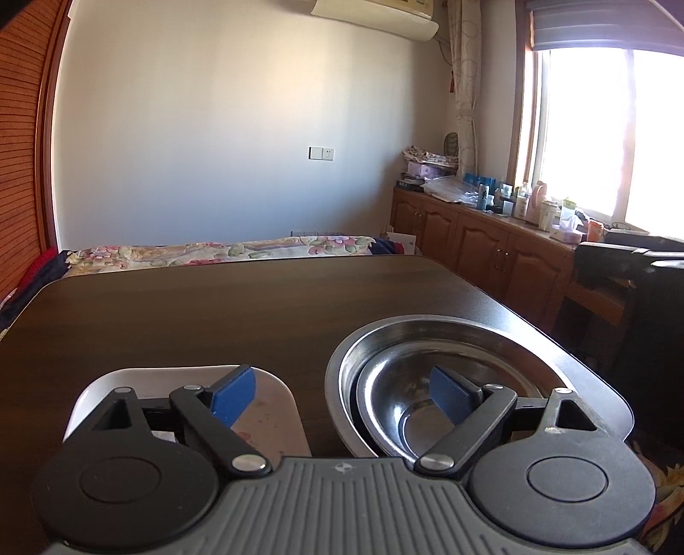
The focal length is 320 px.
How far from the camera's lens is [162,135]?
157.9 cm

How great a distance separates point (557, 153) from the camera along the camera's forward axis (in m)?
1.473

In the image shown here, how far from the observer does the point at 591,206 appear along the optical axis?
1319 mm

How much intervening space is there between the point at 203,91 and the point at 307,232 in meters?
1.239

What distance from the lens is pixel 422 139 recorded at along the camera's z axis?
86.96 inches

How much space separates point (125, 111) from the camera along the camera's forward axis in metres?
1.399

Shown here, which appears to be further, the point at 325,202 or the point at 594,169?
the point at 325,202

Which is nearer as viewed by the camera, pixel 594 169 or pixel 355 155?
pixel 594 169

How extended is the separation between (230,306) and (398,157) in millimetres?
2211

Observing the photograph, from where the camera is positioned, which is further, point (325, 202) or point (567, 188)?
point (325, 202)

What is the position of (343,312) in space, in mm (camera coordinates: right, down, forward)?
(-1, 17, 363)

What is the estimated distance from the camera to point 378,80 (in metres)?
1.895

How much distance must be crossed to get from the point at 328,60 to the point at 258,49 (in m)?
0.484

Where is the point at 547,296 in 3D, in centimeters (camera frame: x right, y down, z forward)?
(87.3, -0.5, 117.3)

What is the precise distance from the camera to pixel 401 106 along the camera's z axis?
2.038 metres

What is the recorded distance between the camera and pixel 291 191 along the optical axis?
206.6cm

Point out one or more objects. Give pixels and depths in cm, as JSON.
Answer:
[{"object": "dark tabletop", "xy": [256, 308], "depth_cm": 34.9}]

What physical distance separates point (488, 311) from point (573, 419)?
1.167 ft
